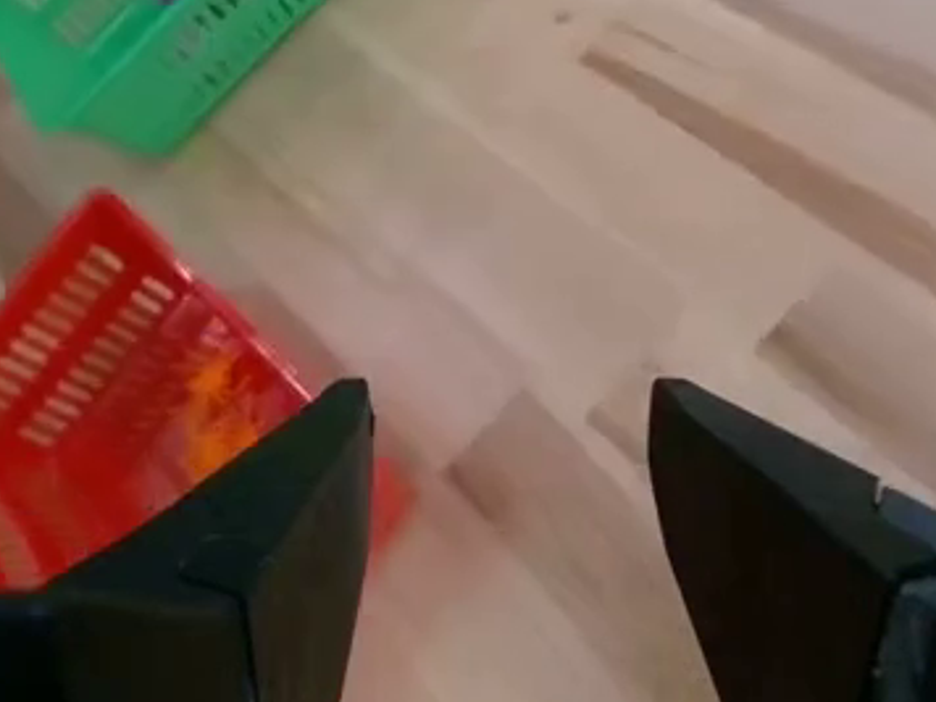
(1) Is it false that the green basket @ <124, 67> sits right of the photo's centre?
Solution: yes
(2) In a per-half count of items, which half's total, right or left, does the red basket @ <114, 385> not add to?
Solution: right
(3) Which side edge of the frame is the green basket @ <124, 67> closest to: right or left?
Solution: left
